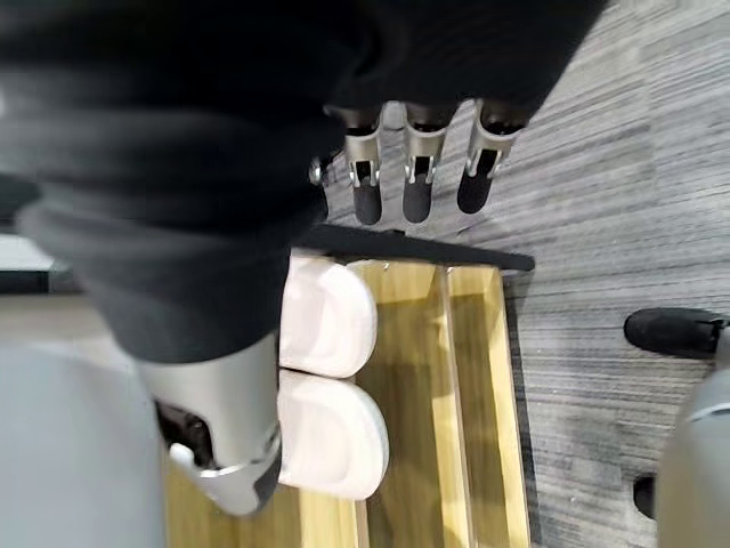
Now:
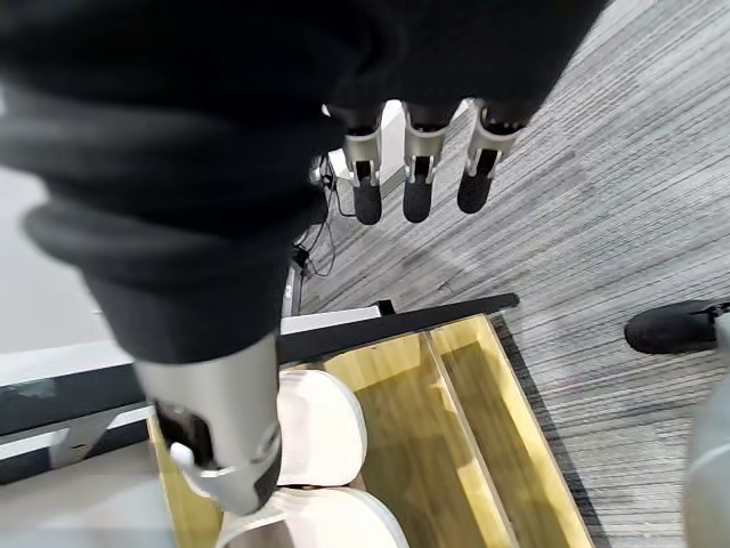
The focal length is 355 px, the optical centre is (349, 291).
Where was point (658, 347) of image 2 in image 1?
[652, 345]
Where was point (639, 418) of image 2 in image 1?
[605, 402]
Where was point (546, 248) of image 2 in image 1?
[582, 221]
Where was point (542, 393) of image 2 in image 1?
[523, 357]
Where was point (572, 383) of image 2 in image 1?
[555, 355]
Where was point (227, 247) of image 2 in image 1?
on the gripper
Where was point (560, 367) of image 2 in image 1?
[550, 338]
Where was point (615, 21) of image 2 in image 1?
out of view
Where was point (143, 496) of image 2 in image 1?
hidden
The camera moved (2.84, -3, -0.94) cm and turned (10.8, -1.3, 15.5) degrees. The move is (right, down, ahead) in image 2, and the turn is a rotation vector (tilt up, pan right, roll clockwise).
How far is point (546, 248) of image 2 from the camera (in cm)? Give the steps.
Same point in image 1: (582, 221)
Lens distortion: small
Corrected for the turn = (582, 221) rotated by (-10.8, 1.3, -15.5) degrees = (567, 228)
Shift in x = 567 - 546 = 21 px
Pixels from centre = 567 - 349 = 218 px
Depth = (focal length * move right - pixels from centre * move ahead) / shift = (355 * 2.84 - 218 * (-0.94)) / 21 = (1008.2 - (-204.92)) / 21 = 1213.12 / 21 = 57.8 cm
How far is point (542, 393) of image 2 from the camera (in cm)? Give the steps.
Same point in image 1: (523, 357)
Lens distortion: small
Corrected for the turn = (523, 357) rotated by (-10.8, 1.3, -15.5) degrees = (562, 376)
Shift in x = 562 - 542 = 20 px
Pixels from centre = 562 - 349 = 213 px
Depth = (focal length * move right - pixels from centre * move ahead) / shift = (355 * 2.84 - 213 * (-0.94)) / 20 = (1008.2 - (-200.22)) / 20 = 1208.42 / 20 = 60.4 cm
